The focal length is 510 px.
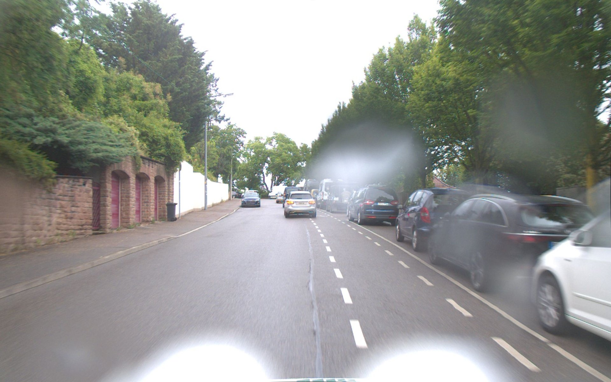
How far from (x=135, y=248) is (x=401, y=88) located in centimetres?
1384

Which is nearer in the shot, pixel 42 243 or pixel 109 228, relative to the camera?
pixel 42 243

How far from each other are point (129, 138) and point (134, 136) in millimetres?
217

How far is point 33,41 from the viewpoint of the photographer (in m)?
10.5

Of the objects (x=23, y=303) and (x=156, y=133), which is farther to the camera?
(x=156, y=133)

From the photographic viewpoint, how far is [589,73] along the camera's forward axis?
405 inches

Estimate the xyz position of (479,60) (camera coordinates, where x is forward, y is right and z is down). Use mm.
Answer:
(12745, 4188, -3015)

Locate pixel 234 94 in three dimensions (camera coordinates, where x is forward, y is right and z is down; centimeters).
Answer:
(4177, -617, -727)

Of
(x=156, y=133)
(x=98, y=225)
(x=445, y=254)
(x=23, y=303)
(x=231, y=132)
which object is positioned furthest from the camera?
(x=231, y=132)

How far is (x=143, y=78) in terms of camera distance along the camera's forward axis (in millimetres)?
29861

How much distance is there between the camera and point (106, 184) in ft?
60.4

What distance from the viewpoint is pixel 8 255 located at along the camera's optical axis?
38.6 ft

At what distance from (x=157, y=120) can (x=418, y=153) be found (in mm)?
14375

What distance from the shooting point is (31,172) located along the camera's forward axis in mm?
12828

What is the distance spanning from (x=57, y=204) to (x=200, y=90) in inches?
870

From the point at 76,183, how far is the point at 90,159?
0.94 meters

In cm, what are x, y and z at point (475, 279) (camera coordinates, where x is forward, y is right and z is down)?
(836, 269, 143)

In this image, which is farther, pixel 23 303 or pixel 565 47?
pixel 565 47

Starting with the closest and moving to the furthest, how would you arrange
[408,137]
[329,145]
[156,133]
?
[408,137] < [156,133] < [329,145]

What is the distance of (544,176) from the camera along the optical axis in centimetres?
2150

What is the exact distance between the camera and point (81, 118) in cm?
1793

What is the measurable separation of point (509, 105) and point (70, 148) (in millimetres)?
13063

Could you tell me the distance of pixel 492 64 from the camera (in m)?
12.3
